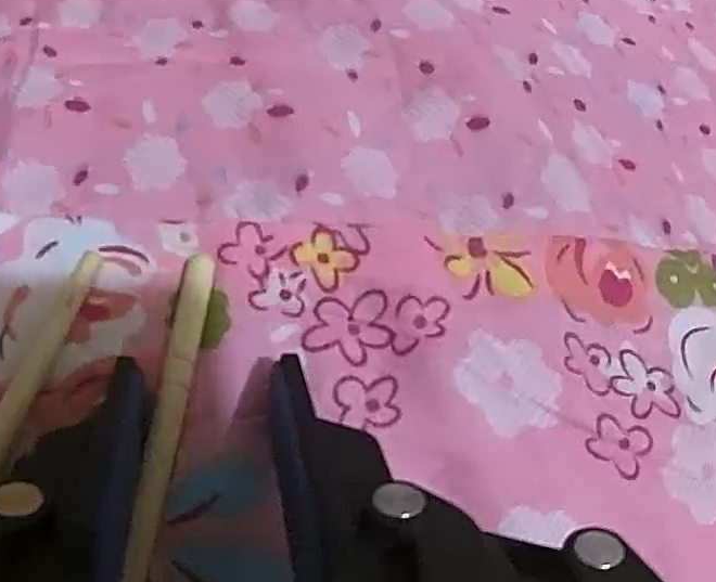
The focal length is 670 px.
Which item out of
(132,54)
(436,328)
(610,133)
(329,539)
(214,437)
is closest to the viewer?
(329,539)

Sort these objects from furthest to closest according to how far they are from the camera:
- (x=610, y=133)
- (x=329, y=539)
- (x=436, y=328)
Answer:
1. (x=610, y=133)
2. (x=436, y=328)
3. (x=329, y=539)

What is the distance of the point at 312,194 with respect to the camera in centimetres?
15.4

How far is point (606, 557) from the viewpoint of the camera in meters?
0.072

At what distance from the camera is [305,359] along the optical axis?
0.442ft

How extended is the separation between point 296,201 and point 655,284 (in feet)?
0.311

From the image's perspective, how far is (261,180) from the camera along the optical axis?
0.153m

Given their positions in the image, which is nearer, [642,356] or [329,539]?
[329,539]

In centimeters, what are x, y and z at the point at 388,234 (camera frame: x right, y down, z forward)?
(0.7, -1.3, 15.3)

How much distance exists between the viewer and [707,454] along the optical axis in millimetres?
142

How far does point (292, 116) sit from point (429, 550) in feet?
0.394

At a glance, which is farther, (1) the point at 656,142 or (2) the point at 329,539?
(1) the point at 656,142

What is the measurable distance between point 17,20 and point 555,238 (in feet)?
0.533

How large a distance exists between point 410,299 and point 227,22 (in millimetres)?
98

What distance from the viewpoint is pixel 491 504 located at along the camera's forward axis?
0.418ft

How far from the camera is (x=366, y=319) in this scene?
141 millimetres

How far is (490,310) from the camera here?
14.8cm

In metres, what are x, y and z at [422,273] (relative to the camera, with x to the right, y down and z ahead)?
(0.014, -0.004, 0.149)

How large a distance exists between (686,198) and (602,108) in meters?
0.038

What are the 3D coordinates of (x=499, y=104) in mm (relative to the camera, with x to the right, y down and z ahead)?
(41, -51, 181)

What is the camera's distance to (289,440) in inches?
3.86

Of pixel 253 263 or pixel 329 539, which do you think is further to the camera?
pixel 253 263

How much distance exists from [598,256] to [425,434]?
0.217 ft
